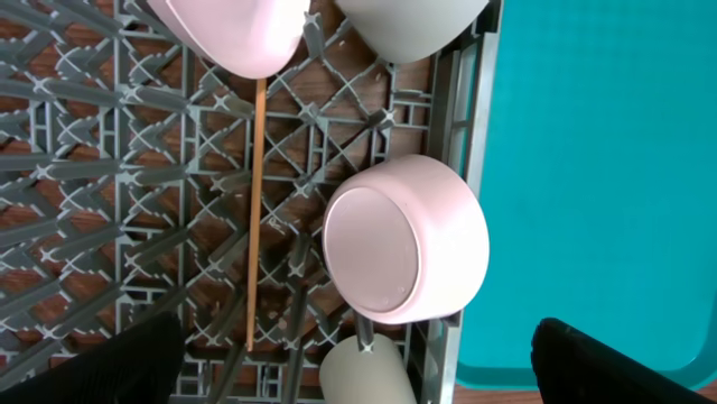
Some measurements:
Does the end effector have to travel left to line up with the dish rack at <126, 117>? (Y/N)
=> Y
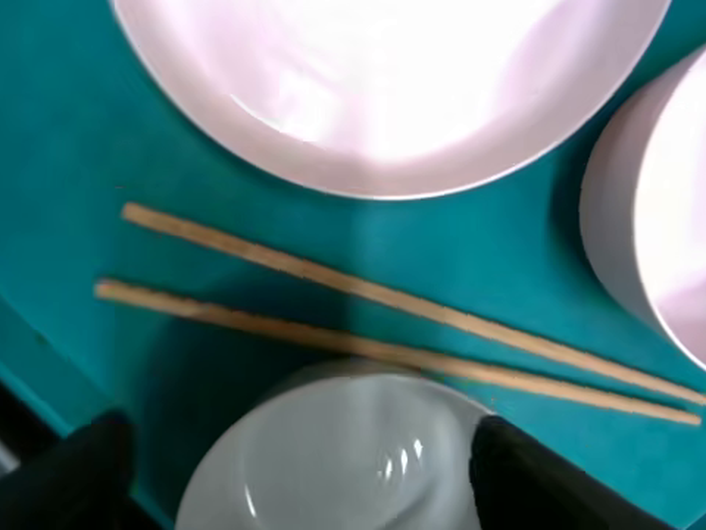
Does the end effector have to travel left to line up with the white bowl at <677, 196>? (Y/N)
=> N
